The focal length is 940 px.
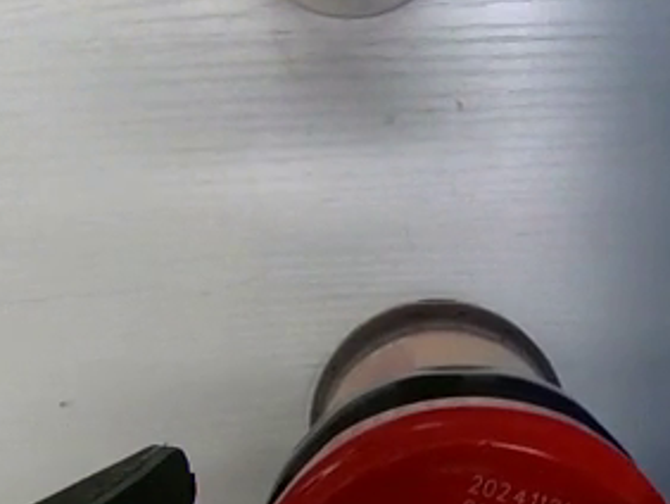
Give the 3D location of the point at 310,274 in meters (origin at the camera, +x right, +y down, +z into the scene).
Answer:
(-0.006, 0.006, 0.257)

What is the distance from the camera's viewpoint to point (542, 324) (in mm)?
253

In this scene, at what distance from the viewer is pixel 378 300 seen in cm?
25.5

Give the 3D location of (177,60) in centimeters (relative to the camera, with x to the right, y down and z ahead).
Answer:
(-3.9, -4.8, 25.5)

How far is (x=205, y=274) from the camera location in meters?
0.26

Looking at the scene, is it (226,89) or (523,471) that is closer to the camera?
(523,471)

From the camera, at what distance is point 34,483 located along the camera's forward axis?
0.27m

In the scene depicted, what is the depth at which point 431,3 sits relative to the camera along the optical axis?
25.0 centimetres

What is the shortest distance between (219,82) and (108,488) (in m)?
0.15

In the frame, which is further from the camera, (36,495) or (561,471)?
(36,495)

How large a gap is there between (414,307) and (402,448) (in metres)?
0.13

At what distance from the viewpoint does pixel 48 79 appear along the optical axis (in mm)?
258

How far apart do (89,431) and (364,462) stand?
159 millimetres

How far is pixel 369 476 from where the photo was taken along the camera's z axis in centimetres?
12.2

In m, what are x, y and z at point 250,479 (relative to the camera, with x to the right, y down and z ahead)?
(-0.023, 0.063, 0.261)

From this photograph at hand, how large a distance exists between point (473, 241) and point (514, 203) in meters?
0.01

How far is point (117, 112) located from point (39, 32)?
27 mm

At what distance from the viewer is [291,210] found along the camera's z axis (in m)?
0.26

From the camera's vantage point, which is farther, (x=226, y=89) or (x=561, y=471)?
(x=226, y=89)

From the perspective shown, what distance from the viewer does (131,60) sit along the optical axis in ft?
0.84

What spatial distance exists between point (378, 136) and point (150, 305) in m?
0.08
